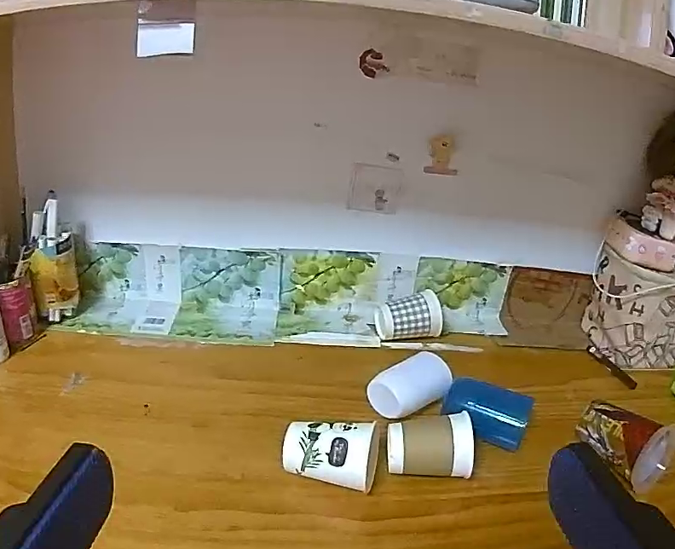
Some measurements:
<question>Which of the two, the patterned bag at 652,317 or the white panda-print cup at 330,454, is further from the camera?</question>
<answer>The patterned bag</answer>
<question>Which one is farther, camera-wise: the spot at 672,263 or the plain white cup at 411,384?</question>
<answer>The spot at 672,263</answer>
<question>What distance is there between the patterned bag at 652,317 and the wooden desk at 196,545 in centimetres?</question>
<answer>68.8 cm</answer>
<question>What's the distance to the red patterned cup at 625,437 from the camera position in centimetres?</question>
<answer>49.4 cm</answer>
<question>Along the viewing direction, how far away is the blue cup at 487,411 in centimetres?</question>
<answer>54.7 cm</answer>
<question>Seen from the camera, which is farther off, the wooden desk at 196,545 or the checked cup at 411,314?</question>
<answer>The checked cup</answer>
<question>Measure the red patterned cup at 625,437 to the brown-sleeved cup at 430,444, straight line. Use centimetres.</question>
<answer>22.6 cm</answer>
